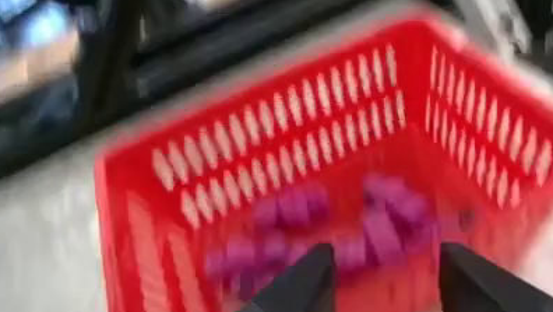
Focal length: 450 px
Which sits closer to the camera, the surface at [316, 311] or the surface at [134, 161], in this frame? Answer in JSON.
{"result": "surface at [316, 311]"}
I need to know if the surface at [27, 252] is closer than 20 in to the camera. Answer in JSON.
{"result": true}
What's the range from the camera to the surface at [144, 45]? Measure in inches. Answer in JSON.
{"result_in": 13.0}
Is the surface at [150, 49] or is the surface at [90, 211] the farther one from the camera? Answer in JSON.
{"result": "surface at [150, 49]"}
